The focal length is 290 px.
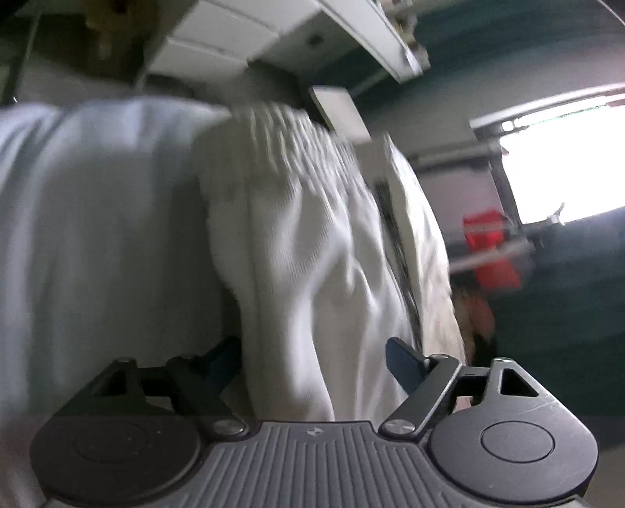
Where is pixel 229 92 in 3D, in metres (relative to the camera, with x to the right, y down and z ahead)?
(-0.399, -0.833, 1.109)

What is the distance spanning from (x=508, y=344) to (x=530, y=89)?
1.487 meters

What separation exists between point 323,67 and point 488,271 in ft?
4.984

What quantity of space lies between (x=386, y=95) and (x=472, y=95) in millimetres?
526

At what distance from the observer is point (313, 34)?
3.938 ft

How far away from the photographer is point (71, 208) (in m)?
0.103

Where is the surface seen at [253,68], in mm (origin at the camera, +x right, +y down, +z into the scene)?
(-340, -1123, 1284)

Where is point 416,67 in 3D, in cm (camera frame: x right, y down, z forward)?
(53.1, -108.2, 118.1)

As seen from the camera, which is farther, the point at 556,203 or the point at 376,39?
the point at 556,203

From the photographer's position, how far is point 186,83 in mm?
835

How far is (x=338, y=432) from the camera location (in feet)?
0.194

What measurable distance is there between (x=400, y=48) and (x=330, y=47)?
56.3 centimetres

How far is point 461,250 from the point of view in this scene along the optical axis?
1.134 m

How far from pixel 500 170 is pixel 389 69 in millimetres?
829

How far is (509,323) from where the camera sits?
1328mm

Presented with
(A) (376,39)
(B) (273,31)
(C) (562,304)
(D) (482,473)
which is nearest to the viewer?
(D) (482,473)

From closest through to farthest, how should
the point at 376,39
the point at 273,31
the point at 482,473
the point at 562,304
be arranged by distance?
the point at 482,473
the point at 273,31
the point at 376,39
the point at 562,304

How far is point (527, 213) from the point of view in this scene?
1.329 metres

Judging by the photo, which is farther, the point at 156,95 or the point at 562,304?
the point at 562,304

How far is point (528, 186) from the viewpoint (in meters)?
1.306

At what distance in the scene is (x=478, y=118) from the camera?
1.310 m

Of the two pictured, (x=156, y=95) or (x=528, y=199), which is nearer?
(x=156, y=95)

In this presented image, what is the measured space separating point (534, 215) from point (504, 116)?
600 mm
